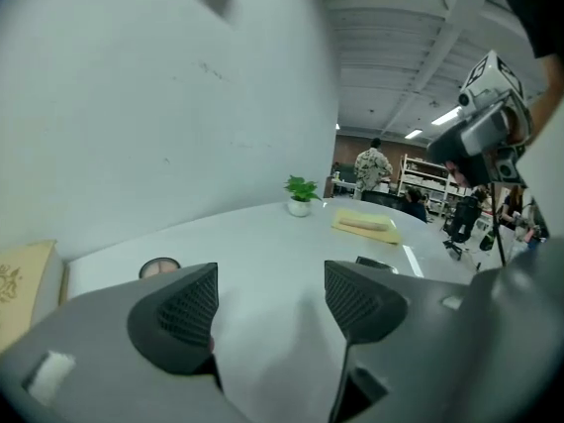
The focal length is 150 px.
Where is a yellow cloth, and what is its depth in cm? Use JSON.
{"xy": [391, 236], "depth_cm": 28.6}
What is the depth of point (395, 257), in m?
0.226
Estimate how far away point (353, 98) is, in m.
2.917
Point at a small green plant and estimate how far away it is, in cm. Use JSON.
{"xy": [303, 190], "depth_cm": 35.5}
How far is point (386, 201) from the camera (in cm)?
135.8
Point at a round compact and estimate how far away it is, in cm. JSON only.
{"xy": [162, 264], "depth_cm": 14.1}
